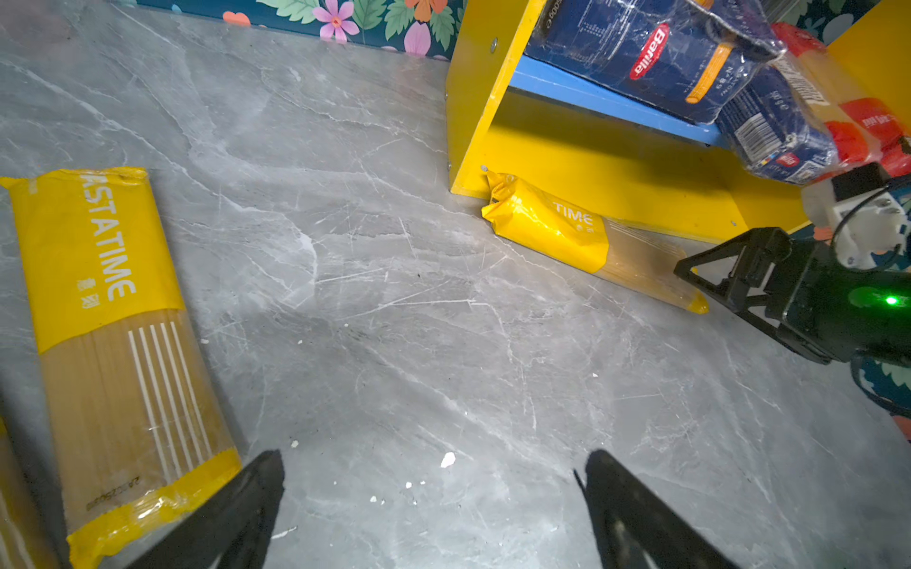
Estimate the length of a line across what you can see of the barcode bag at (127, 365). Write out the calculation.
Physical span ≈ 25.5 cm
Edges: (91, 170), (158, 526)
Apparent span = √((158 - 91)² + (526 - 170)²) = 362 px
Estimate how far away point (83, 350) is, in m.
0.20
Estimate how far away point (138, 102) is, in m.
0.33
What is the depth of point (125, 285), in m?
0.22
